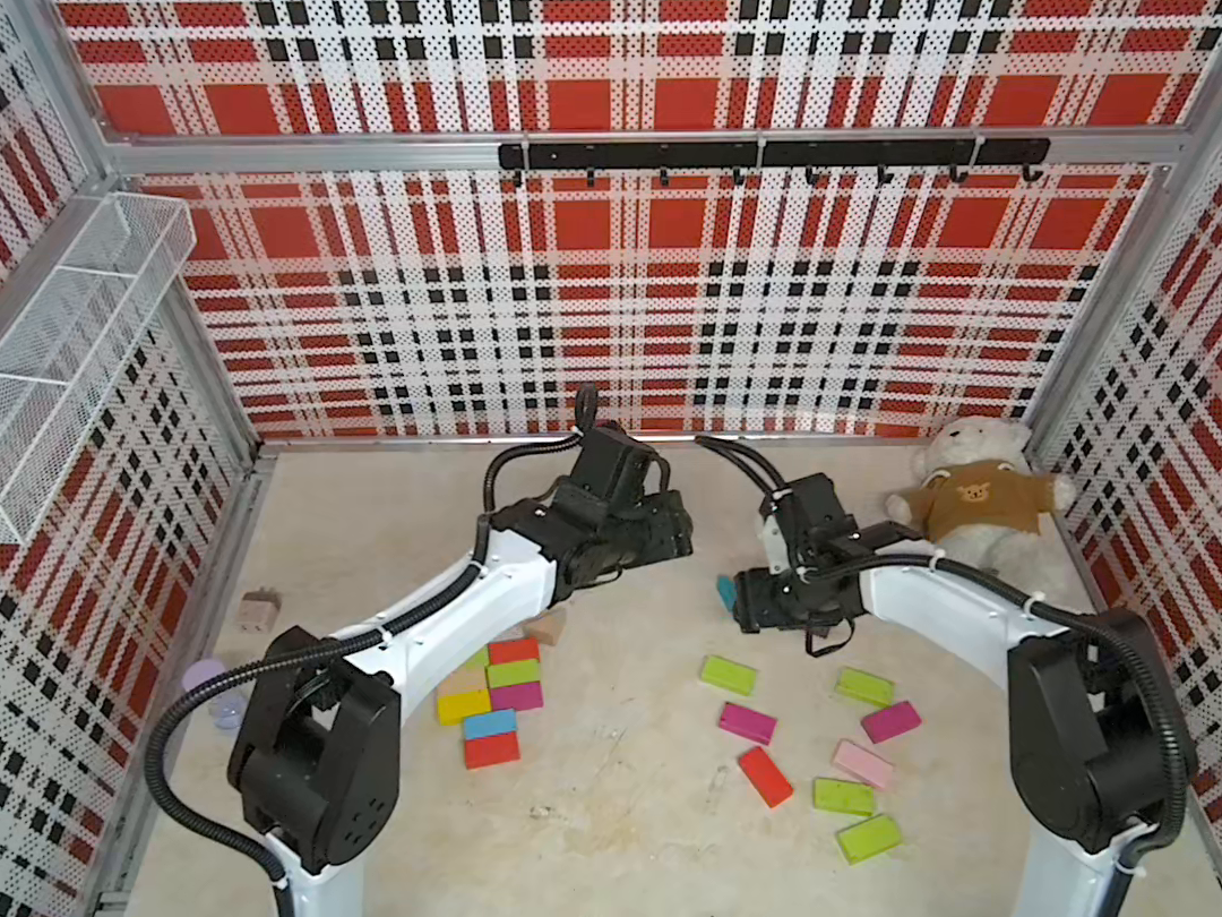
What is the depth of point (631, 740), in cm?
94.5
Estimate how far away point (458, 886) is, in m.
0.841
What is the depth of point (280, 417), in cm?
123.6
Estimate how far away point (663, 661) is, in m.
1.005
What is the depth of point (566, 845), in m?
0.866
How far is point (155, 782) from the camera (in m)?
0.476
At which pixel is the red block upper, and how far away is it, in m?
(527, 651), 1.008 m
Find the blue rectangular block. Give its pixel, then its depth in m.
(479, 725), 0.952 m
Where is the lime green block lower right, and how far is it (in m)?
(845, 796), 0.885 m
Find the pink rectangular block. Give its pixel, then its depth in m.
(859, 762), 0.915 m
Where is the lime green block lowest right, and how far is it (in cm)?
(863, 838), 86.6 cm
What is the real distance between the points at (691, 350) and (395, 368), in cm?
42.4
